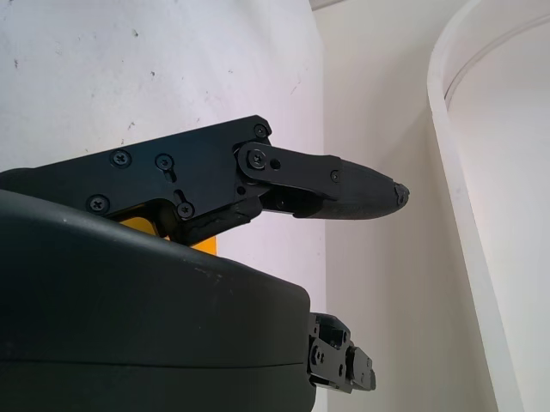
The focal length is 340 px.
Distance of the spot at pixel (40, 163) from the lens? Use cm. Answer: Around 15.0 cm.
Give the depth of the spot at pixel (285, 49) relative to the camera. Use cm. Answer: Roughly 55.6 cm from the viewpoint.
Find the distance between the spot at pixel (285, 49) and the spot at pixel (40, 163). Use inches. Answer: Roughly 19.1 in.
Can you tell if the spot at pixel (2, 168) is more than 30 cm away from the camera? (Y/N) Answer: N.
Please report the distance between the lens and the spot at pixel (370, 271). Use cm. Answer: The camera is 71.1 cm from the spot at pixel (370, 271).
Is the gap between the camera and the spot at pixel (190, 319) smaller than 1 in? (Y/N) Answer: N.
